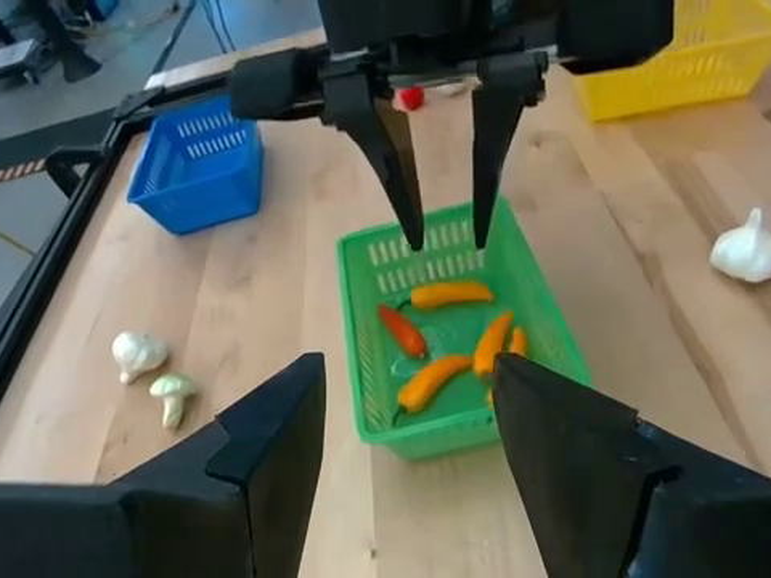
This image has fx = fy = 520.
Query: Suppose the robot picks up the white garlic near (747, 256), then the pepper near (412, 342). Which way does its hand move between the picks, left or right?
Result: left
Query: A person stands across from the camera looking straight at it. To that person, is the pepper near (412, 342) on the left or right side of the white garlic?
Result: right
